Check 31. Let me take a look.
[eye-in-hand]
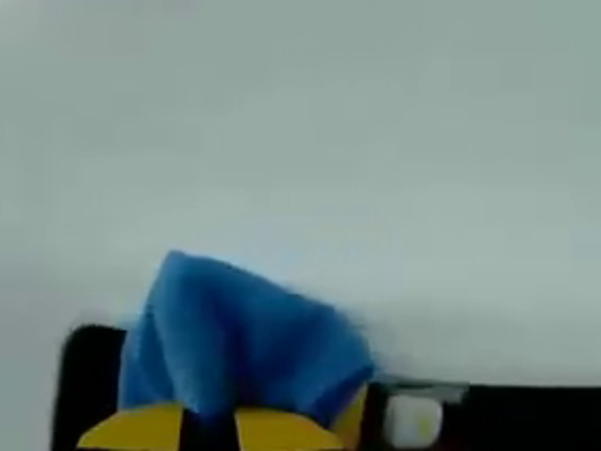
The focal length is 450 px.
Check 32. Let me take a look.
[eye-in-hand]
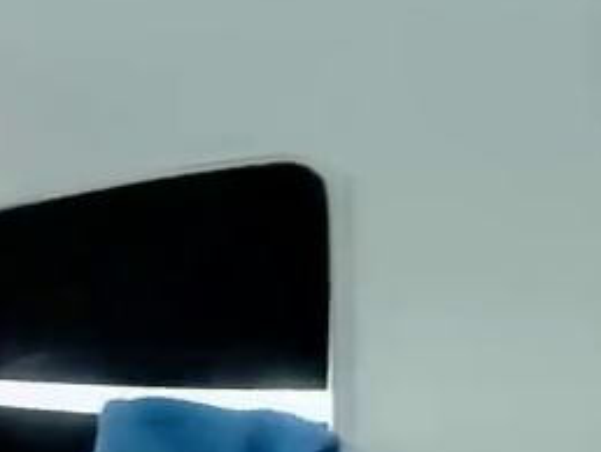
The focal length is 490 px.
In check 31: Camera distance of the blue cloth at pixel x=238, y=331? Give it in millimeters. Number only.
112
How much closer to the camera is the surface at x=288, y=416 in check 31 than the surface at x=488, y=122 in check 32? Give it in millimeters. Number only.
78
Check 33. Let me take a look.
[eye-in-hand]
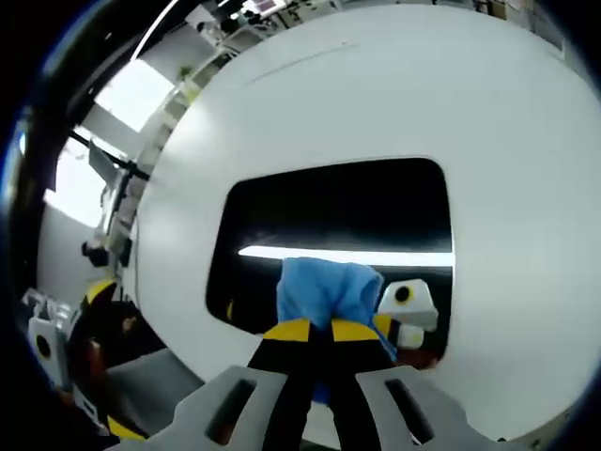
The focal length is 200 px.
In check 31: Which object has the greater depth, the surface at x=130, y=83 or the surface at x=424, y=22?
surface at x=130, y=83
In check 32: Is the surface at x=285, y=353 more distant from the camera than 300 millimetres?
No.
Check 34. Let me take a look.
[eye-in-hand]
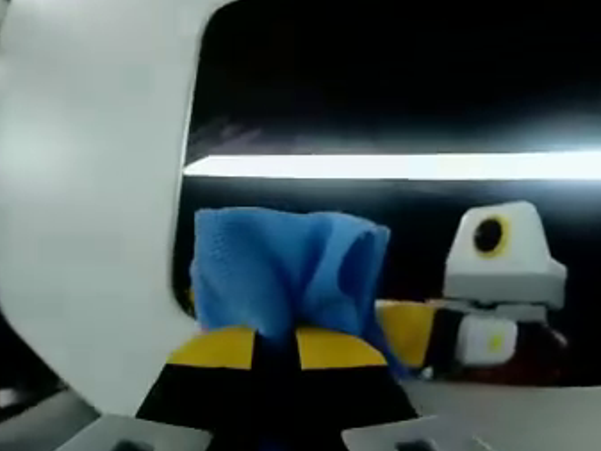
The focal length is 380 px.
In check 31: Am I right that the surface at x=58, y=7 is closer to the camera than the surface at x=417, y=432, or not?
No.
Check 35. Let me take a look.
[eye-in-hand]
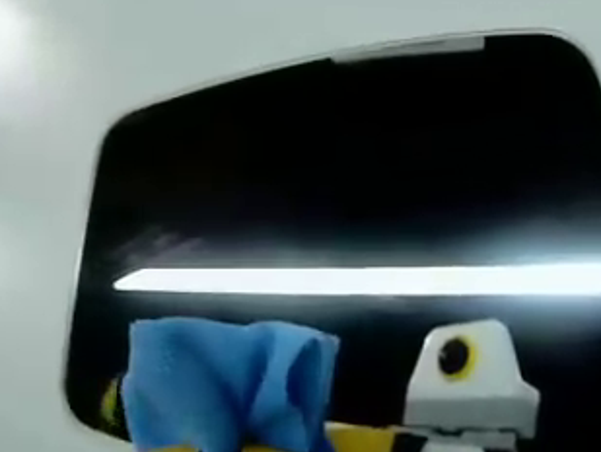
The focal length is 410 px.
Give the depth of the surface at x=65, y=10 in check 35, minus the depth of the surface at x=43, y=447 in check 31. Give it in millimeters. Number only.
153
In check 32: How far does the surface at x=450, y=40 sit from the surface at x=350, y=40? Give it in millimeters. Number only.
45
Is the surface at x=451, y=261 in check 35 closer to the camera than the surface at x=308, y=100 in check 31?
Yes.
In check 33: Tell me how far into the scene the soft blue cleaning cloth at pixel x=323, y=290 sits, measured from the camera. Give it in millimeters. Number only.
108
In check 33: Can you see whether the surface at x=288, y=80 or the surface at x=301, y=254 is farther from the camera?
surface at x=288, y=80
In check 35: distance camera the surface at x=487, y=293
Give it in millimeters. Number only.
112
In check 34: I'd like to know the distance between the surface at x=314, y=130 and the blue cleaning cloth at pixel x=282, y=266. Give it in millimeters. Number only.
57
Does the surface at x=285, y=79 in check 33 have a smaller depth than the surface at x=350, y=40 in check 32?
No.
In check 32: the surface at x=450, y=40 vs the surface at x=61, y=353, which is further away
surface at x=450, y=40
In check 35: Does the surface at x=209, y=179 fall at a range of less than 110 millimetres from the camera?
No.
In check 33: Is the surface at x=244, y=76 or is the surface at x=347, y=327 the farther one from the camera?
surface at x=244, y=76
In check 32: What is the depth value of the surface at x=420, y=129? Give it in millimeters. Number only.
181
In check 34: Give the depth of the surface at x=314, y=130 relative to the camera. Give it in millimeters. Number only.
141
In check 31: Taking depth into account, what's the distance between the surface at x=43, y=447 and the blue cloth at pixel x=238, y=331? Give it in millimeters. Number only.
113
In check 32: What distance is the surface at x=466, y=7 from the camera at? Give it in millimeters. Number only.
214
